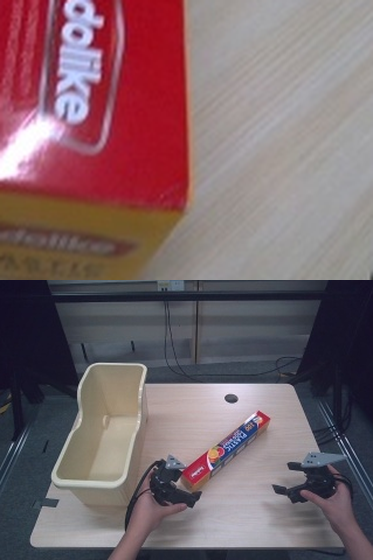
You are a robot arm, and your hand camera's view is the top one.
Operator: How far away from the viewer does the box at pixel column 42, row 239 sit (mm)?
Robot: 108
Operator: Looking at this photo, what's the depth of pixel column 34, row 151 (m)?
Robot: 0.09
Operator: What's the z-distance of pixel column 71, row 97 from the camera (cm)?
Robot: 10
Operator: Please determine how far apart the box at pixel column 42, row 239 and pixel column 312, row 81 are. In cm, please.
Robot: 12
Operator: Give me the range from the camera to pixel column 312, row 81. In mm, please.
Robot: 198
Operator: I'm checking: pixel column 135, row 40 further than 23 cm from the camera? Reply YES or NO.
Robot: NO.
